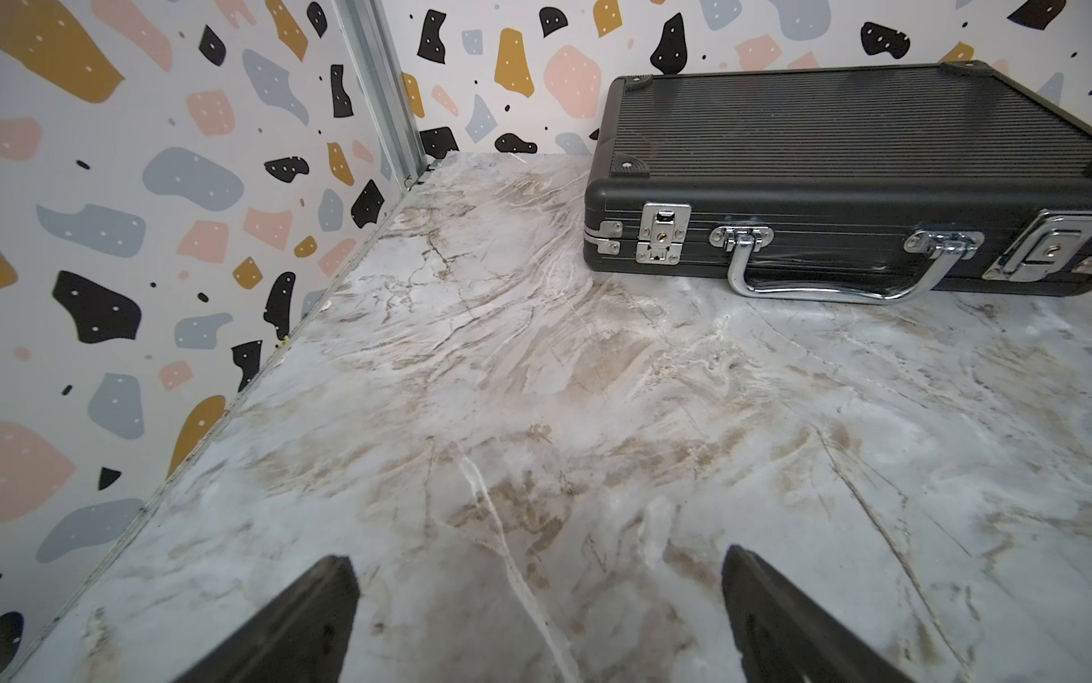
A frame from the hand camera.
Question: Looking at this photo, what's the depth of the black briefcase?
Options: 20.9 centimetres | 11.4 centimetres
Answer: 20.9 centimetres

